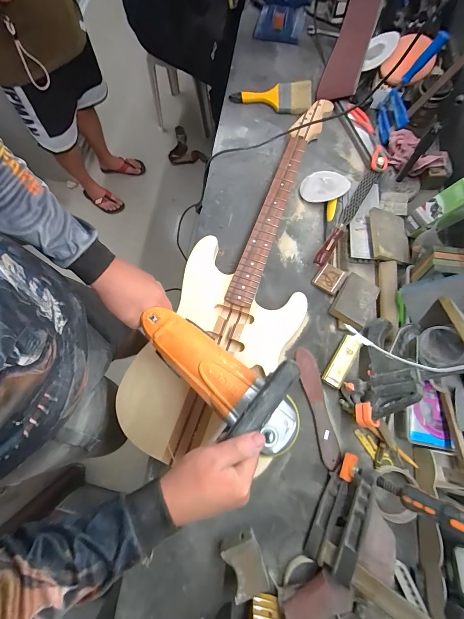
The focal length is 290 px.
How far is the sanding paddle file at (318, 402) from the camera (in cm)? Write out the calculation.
Endpoints: (302, 347), (334, 470)
Real size ≈ 24.7 cm
Size in pixels = √((334 − 302)² + (470 − 347)²) = 127 px
Depth = focal length × real size / size in pixels = 290 × 24.7 / 127 = 56.4 cm
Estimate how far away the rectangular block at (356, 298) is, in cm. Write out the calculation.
Endpoints: (368, 280), (344, 323)
Real size ≈ 10.3 cm
Size in pixels = √((368 − 344)² + (323 − 280)²) = 49 px
Depth = focal length × real size / size in pixels = 290 × 10.3 / 49 = 61.0 cm
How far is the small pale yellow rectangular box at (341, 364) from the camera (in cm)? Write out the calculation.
Endpoints: (355, 336), (328, 385)
Real size ≈ 11.4 cm
Size in pixels = √((355 − 328)² + (385 − 336)²) = 56 px
Depth = focal length × real size / size in pixels = 290 × 11.4 / 56 = 59.0 cm
